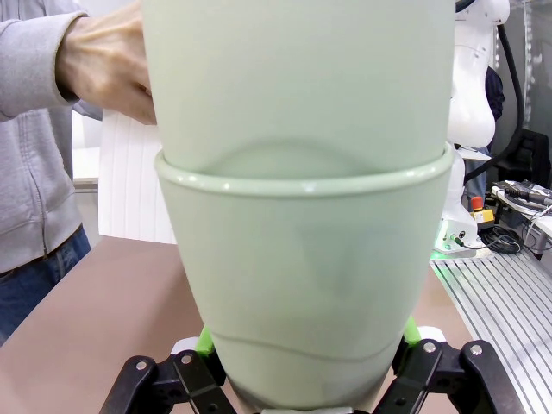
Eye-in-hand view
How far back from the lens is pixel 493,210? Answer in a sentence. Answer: Pixel 493,210 lies at roughly 92.8 cm from the camera.
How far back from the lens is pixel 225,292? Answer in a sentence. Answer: Pixel 225,292 lies at roughly 6.8 cm from the camera.
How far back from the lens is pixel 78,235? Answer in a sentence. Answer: Pixel 78,235 lies at roughly 58.1 cm from the camera.
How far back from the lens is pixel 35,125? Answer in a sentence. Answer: Pixel 35,125 lies at roughly 42.7 cm from the camera.
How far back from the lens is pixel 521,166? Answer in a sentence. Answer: Pixel 521,166 lies at roughly 211.6 cm from the camera.
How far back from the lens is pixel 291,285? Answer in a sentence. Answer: Pixel 291,285 lies at roughly 6.2 cm from the camera.
